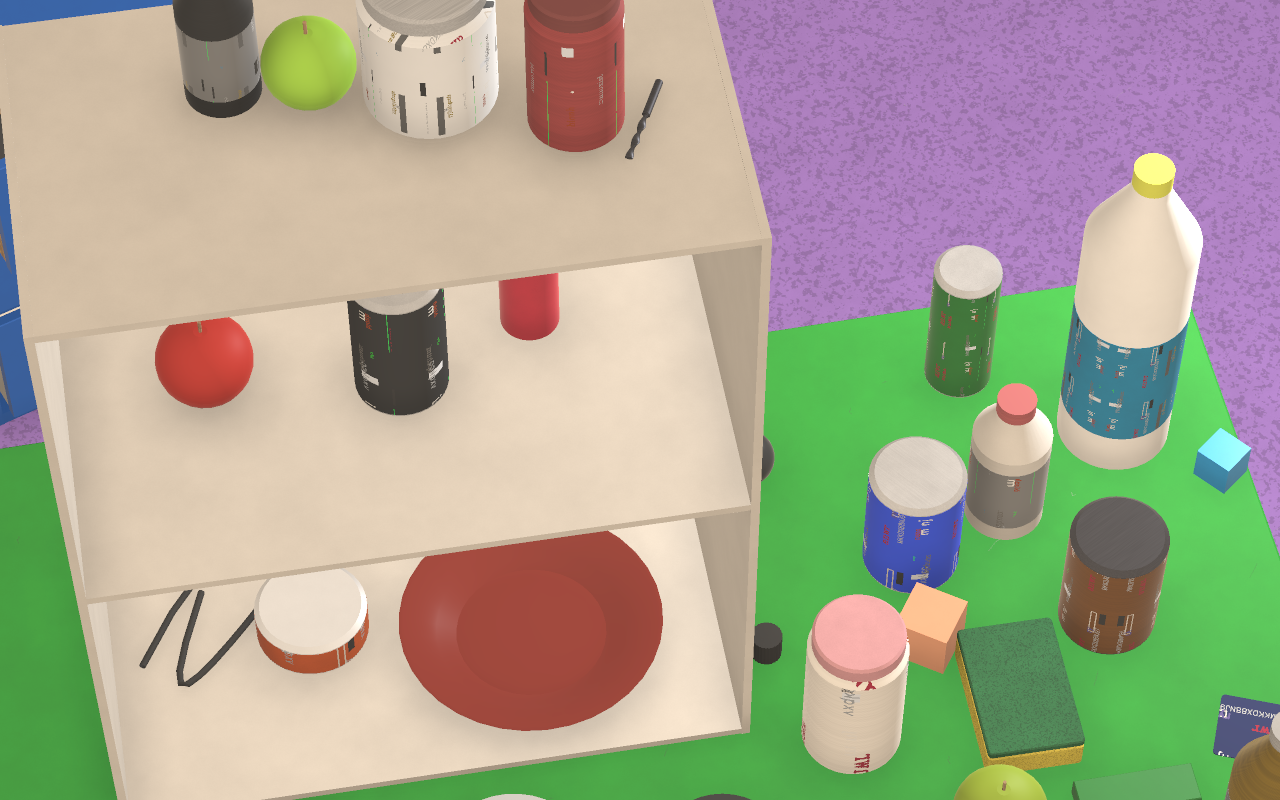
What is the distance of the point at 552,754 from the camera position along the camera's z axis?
286.6 cm

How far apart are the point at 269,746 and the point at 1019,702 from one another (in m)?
0.557

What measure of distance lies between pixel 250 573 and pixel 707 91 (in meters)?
0.457

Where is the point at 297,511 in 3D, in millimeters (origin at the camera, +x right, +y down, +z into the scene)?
(-234, 76, 2647)

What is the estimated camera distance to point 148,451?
8.786 ft

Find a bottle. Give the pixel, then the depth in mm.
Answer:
(1129, 320), 2883 mm

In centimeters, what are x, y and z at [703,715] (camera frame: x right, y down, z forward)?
(4.7, 23.5, 288.7)

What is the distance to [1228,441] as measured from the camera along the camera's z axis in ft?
9.880

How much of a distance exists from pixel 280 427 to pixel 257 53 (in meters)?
0.328

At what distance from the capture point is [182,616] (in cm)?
294.0

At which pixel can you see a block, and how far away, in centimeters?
(1222,460), 300.0 centimeters

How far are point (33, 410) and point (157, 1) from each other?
602 mm

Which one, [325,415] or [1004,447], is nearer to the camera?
[325,415]

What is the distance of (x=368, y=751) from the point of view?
2868 mm

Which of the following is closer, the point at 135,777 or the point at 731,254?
the point at 731,254

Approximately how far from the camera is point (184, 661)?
2.911 m

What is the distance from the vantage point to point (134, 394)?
270.8 cm

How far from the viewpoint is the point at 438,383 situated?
268.5 cm

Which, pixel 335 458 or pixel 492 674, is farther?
pixel 492 674
